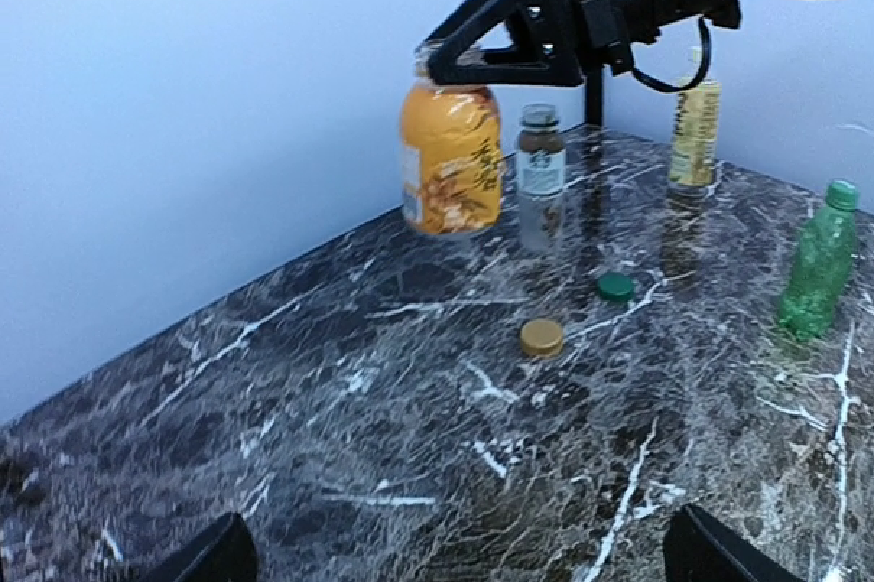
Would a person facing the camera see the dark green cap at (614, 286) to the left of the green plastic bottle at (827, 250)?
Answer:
no
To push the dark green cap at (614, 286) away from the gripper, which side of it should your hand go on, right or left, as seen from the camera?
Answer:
left
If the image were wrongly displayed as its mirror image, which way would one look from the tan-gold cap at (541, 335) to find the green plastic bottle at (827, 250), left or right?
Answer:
left
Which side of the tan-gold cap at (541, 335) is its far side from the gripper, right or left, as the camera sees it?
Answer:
right
